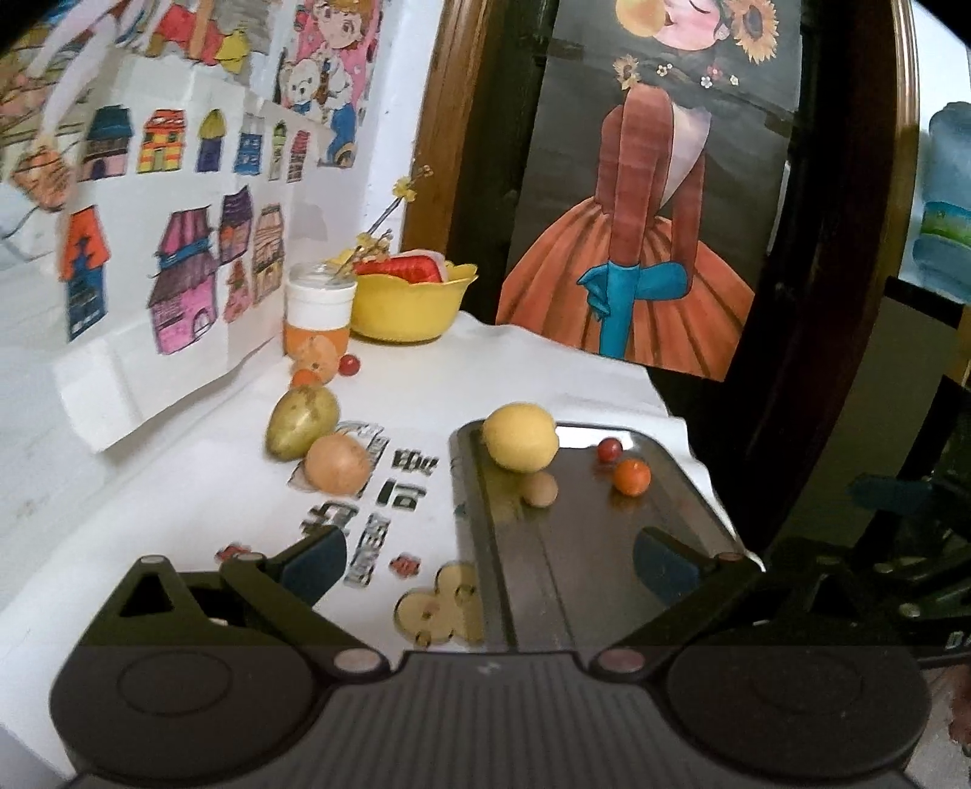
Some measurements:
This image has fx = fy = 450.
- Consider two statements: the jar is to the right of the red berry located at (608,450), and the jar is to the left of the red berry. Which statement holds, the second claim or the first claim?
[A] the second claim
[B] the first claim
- A
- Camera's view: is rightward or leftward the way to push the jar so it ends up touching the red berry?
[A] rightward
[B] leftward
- A
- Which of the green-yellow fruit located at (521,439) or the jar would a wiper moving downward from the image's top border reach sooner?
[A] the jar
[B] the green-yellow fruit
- A
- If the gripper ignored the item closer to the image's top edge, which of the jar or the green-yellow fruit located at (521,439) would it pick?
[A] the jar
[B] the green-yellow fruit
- B
